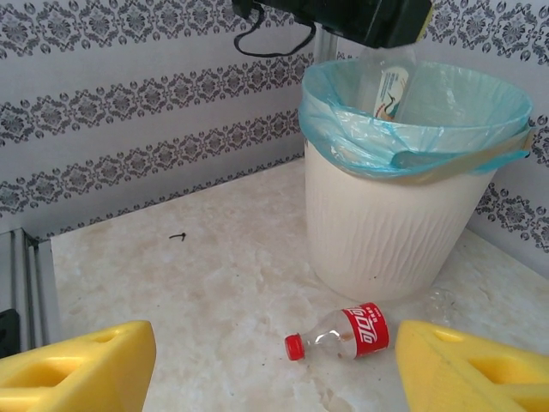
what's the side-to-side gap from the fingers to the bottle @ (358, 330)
right 0.105 meters

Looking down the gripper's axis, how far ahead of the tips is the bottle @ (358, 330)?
0.241 meters

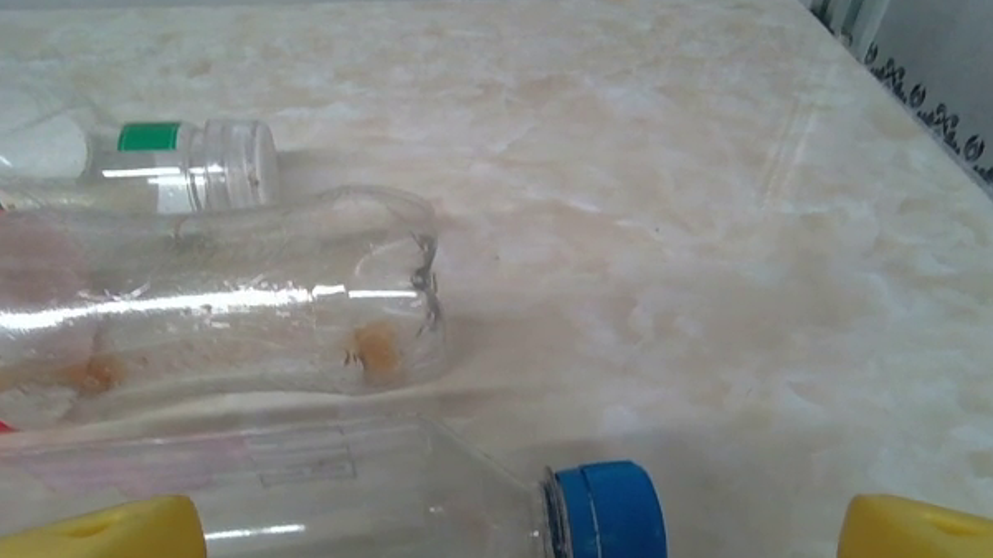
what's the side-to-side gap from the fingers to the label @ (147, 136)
left 0.129 meters

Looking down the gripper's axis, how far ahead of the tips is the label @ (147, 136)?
0.154 meters

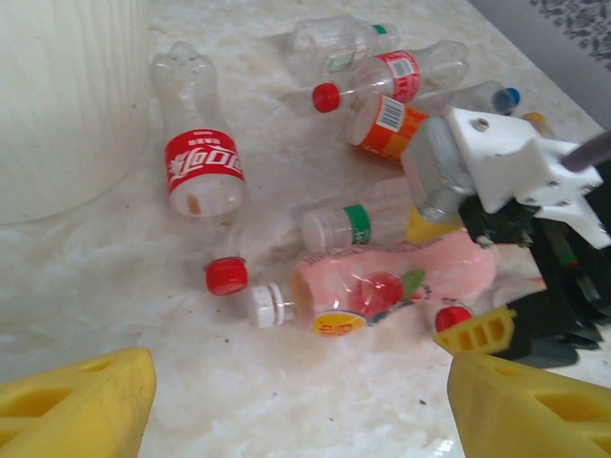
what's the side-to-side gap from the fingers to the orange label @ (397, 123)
right 0.096 meters

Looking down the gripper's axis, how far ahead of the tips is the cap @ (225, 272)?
0.156 meters

